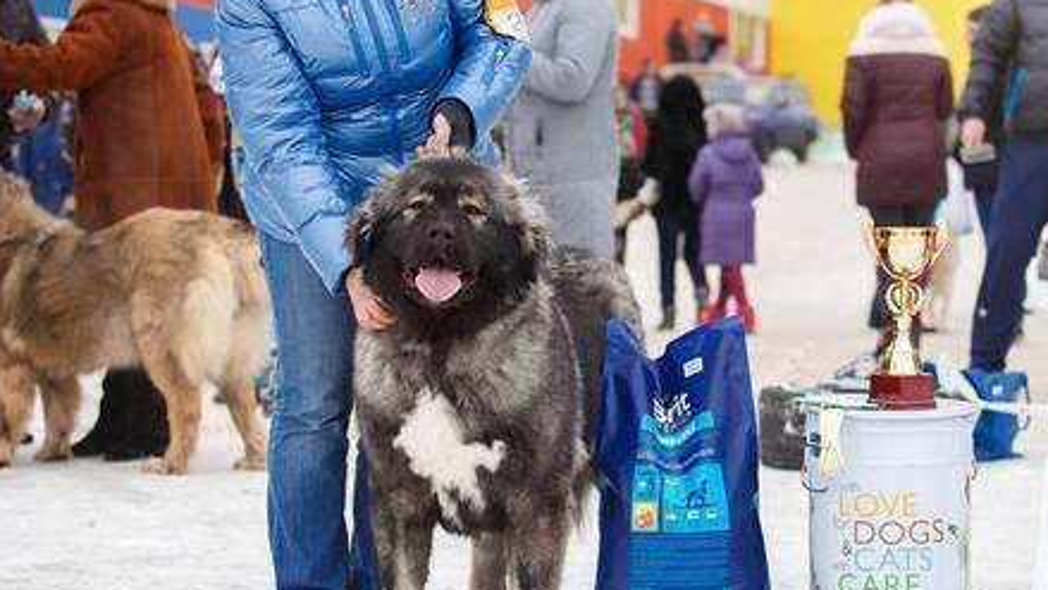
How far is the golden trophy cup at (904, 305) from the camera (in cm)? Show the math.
Endpoints: (908, 226), (905, 409)
True span ~ 35.3 cm
Span in pixels = sqrt((908 - 905)**2 + (409 - 226)**2) = 183 px
Focal length ~ 2490 px
Distance = focal length * true span / span in pixels = 2490 * 35.3 / 183 = 480.3 cm
